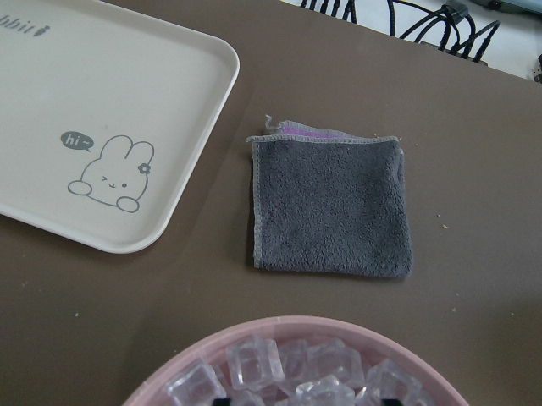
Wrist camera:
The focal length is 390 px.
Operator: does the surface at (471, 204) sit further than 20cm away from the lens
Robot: Yep.
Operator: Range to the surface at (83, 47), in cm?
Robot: Approx. 37cm.
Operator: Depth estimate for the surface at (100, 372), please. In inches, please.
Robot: Approx. 10in.
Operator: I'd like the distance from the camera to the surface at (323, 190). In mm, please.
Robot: Approx. 320mm.
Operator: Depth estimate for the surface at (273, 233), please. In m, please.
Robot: Approx. 0.30m.
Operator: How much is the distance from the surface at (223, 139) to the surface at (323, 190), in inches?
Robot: Approx. 4in.
